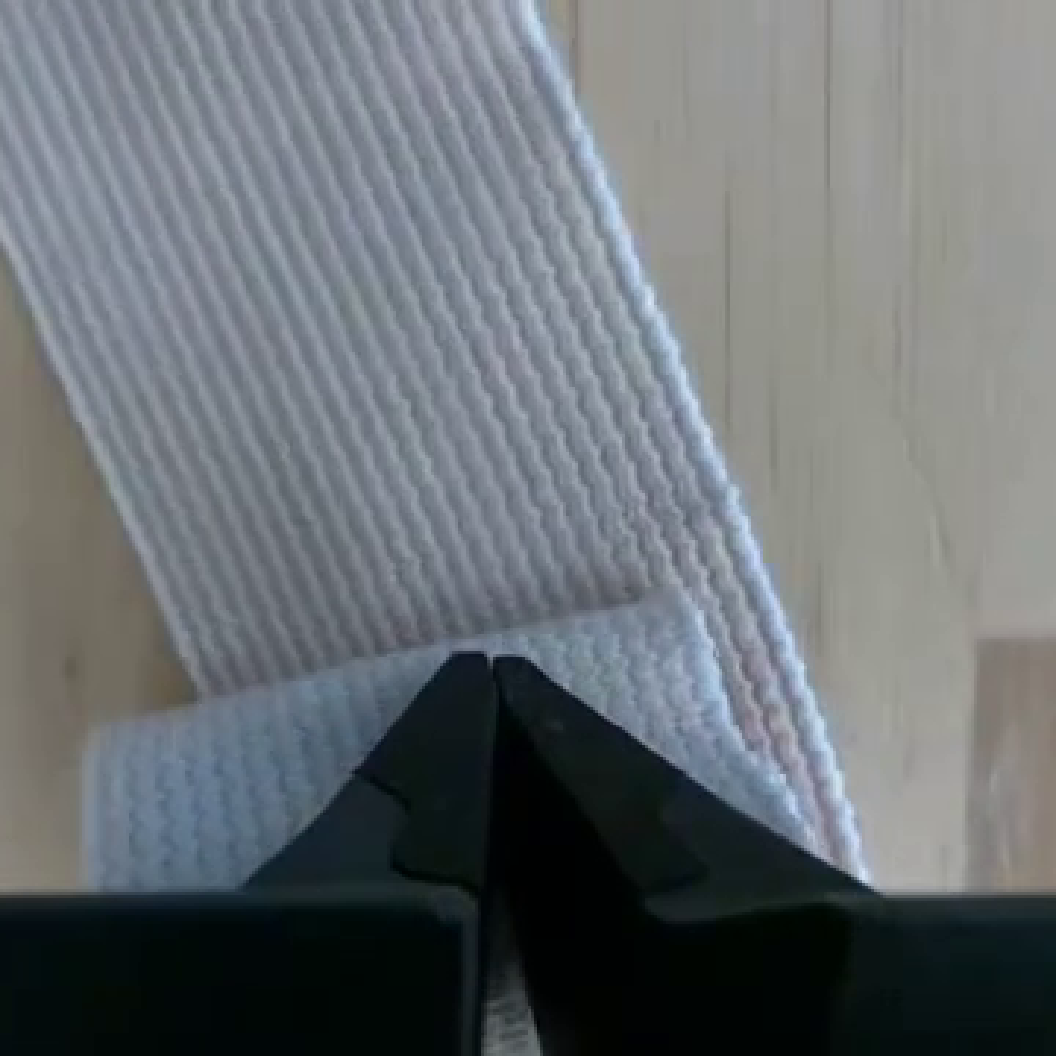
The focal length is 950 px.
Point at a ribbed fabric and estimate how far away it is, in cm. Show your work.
Pixel: (306, 218)
Opposite edges: (135, 535), (661, 318)
Span in the image = √((661 − 135)² + (535 − 318)²) = 569 px
True span ≈ 7.4 cm
Depth = focal length × true span / span in the image = 950 × 7.4 / 569 = 12.4 cm
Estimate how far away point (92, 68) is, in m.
0.12
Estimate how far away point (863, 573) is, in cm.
11.8
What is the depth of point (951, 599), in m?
0.12
